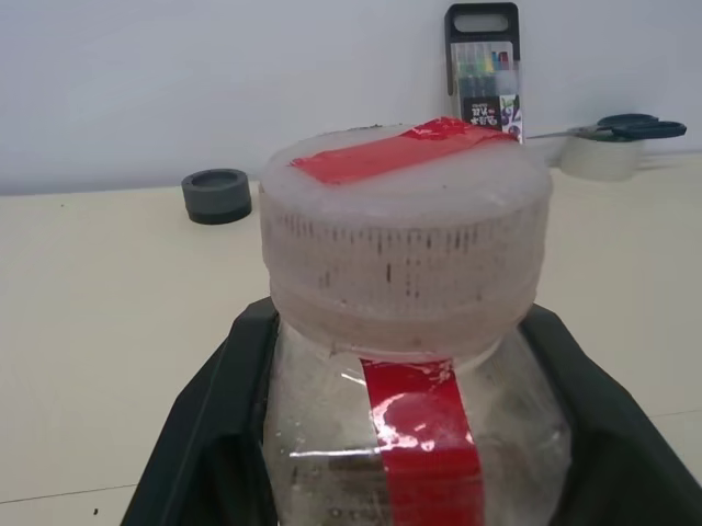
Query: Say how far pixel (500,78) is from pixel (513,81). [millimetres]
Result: I get 15 millimetres.
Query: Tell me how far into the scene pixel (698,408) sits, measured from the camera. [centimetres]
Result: I'd say 21.4 centimetres.
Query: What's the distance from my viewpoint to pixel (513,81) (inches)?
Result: 18.4 inches.
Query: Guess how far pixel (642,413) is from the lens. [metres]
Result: The depth is 0.065 metres.
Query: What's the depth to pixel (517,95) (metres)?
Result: Looks like 0.467 metres.
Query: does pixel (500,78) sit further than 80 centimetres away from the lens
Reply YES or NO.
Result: NO
